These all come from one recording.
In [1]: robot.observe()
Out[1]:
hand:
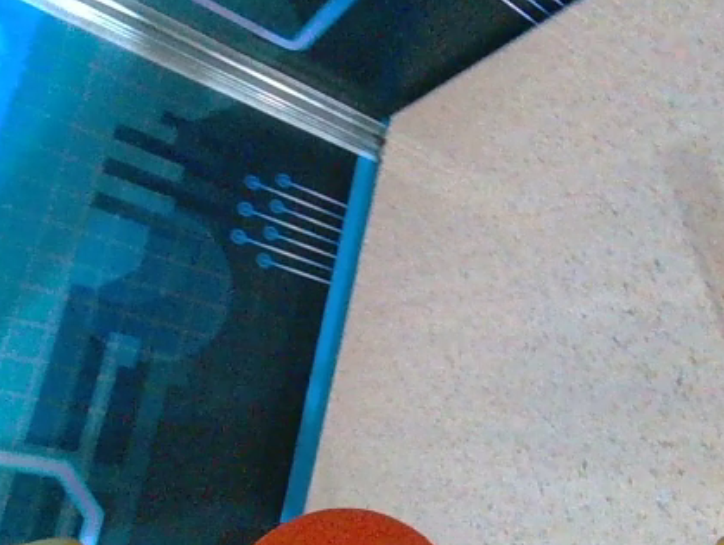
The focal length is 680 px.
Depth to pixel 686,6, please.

49.6 centimetres.

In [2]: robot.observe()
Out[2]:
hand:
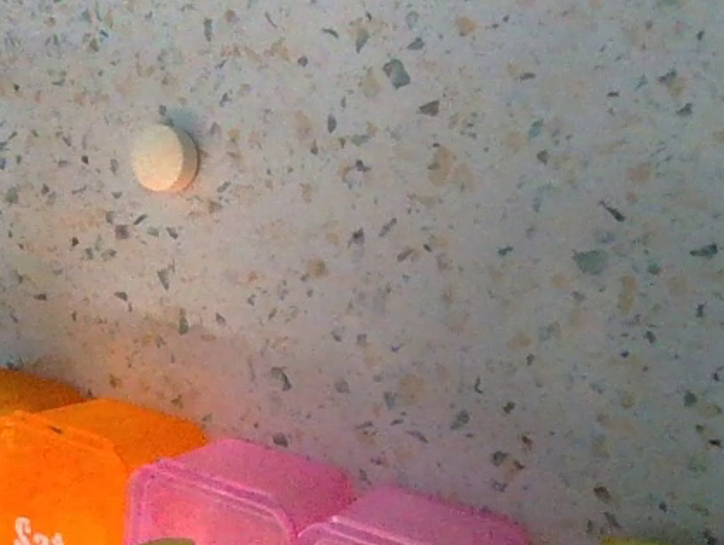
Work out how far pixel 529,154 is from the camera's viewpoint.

9.6 centimetres.

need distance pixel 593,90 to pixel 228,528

7.8 centimetres.

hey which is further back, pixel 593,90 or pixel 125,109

Pixel 125,109.

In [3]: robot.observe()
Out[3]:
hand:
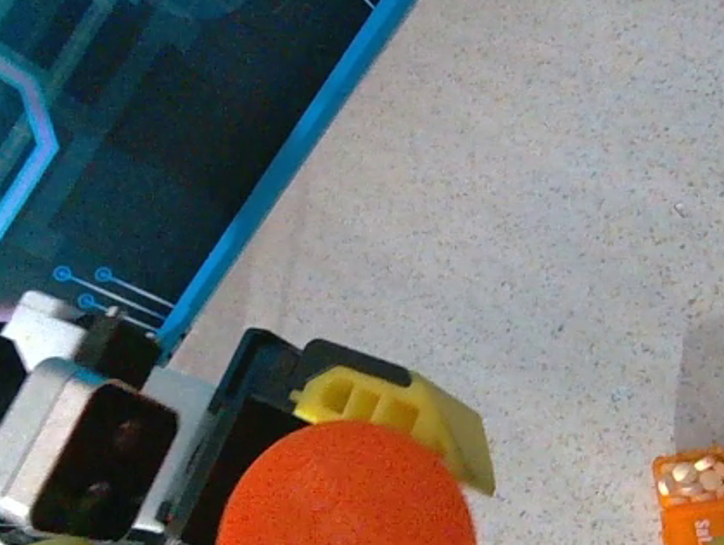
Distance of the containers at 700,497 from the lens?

33.3 centimetres.

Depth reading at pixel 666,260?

42.2 centimetres.

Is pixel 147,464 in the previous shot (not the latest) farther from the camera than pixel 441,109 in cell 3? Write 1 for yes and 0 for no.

0

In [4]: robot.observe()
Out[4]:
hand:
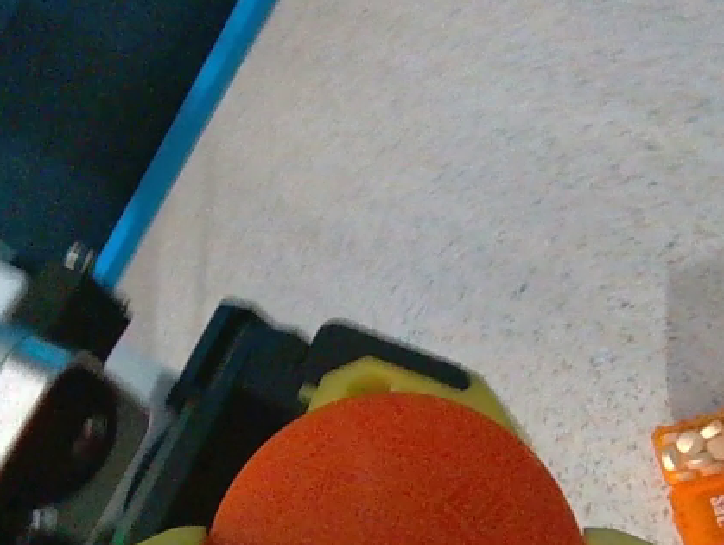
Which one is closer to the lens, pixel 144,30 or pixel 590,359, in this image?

Pixel 590,359.

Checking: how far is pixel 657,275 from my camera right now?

35.3 centimetres.

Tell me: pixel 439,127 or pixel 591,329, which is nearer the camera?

Pixel 591,329.

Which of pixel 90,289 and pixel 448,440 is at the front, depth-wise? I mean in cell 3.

Pixel 448,440.

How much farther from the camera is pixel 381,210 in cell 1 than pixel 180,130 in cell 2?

71.1 centimetres.

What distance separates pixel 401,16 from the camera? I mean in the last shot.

55.1 centimetres.

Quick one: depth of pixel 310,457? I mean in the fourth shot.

8.2 centimetres.

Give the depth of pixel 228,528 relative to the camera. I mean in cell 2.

9.1 centimetres.

